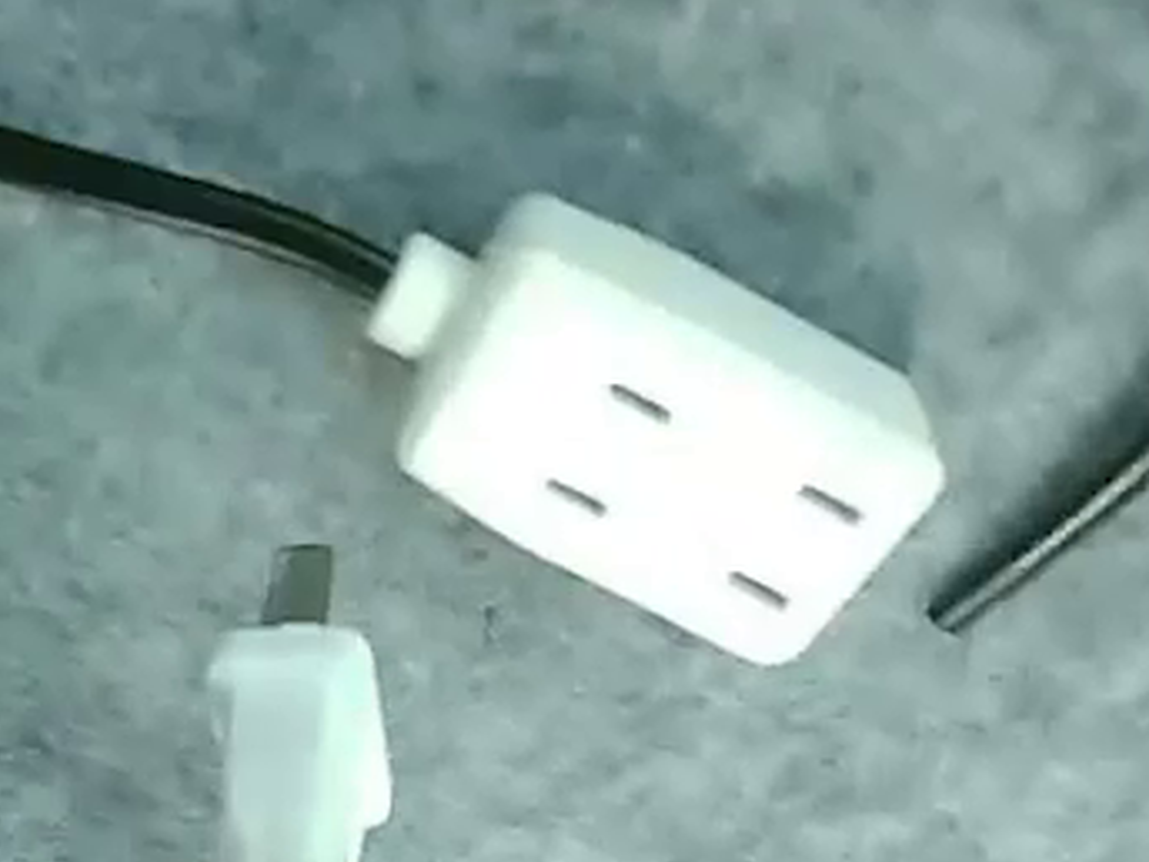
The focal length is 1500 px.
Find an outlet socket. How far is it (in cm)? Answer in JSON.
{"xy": [663, 466], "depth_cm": 14.6}
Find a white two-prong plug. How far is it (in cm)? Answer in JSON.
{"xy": [295, 746], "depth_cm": 13.1}
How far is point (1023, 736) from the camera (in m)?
0.18
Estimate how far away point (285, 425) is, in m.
0.17
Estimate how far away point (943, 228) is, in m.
0.15
